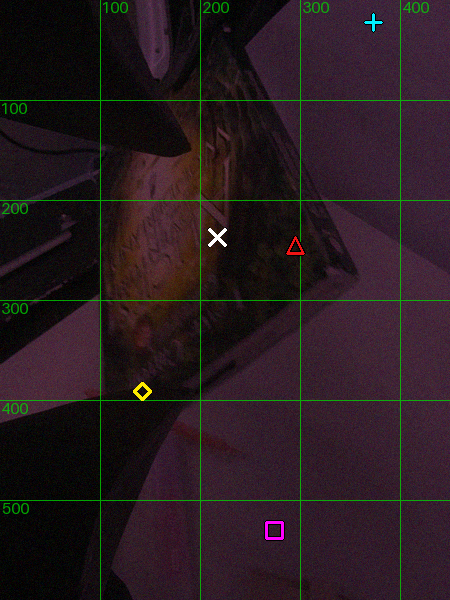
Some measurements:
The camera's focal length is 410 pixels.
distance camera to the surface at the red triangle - 136 mm
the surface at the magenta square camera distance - 335 mm
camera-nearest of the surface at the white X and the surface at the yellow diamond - the surface at the yellow diamond
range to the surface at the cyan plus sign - 567 mm
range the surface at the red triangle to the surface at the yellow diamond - 74 mm
